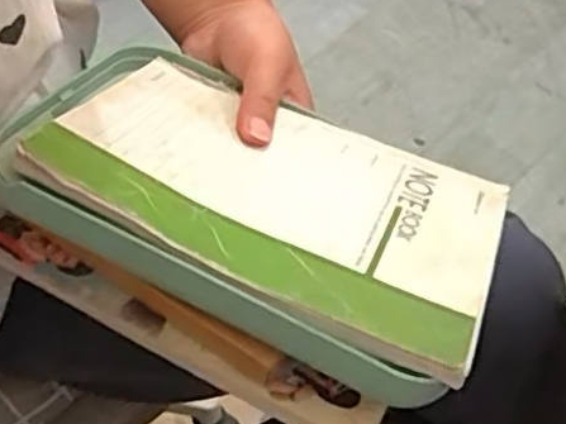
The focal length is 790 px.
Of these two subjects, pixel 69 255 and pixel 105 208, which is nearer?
pixel 105 208

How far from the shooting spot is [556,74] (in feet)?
4.133

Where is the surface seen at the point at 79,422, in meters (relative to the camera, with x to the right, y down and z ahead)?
(-0.138, 0.142, 0.524)

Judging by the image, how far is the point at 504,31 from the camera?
1310mm

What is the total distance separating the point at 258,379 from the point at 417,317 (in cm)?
7.5

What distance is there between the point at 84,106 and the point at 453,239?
18.0 centimetres

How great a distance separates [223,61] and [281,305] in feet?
0.584

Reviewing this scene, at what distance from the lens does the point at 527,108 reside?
1.242 metres

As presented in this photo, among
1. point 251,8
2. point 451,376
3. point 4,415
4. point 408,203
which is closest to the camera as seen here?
point 451,376

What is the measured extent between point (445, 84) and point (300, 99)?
0.906 metres

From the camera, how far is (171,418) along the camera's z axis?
906mm

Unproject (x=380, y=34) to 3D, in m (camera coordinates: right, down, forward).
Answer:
(0.165, -0.302, 1.358)

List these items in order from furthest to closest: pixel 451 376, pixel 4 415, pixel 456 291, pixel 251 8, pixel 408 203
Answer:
pixel 4 415 → pixel 251 8 → pixel 408 203 → pixel 456 291 → pixel 451 376

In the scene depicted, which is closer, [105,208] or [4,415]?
[105,208]

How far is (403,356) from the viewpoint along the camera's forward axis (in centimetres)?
29.7

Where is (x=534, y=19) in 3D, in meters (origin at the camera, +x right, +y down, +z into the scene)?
(0.410, -0.314, 1.320)

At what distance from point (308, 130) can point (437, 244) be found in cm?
10.1

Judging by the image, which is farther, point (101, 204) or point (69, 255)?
point (69, 255)

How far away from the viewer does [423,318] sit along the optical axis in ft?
1.032

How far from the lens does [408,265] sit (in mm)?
340

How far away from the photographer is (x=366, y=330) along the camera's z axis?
30.1 cm

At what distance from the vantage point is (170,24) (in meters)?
0.448
